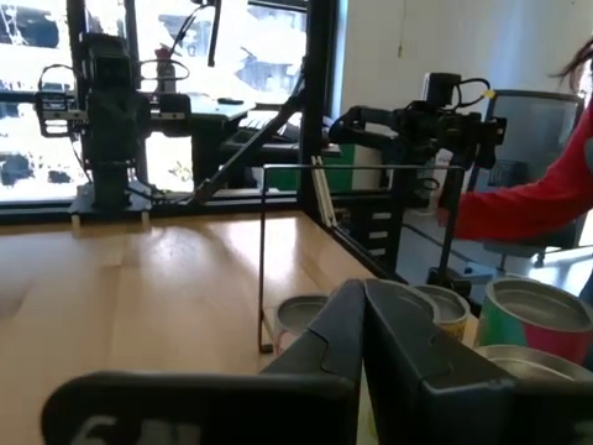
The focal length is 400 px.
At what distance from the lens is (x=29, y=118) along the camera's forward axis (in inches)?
105.08

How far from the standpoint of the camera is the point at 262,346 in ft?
1.290

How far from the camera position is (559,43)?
114.65 inches

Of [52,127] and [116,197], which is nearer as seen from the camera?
[52,127]

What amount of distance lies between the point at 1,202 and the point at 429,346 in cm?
83.4

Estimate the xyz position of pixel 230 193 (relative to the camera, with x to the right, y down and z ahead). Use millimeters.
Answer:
(-135, -60, 840)

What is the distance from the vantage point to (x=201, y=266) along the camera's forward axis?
56.1 centimetres

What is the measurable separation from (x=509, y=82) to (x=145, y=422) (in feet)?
11.685

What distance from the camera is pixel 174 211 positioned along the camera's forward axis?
749 millimetres

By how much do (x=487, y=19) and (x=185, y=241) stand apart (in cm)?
314.8

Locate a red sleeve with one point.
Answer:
[517, 204]

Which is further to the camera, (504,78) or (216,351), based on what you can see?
(504,78)

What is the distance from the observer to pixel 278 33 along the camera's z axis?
320.9 centimetres

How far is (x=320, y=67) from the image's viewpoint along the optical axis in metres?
0.736

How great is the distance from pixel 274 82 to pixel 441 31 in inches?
52.72

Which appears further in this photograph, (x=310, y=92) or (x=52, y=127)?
(x=310, y=92)

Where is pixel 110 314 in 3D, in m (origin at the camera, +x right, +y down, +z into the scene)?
(-0.199, 0.099, 0.440)

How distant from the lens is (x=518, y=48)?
9.611 feet
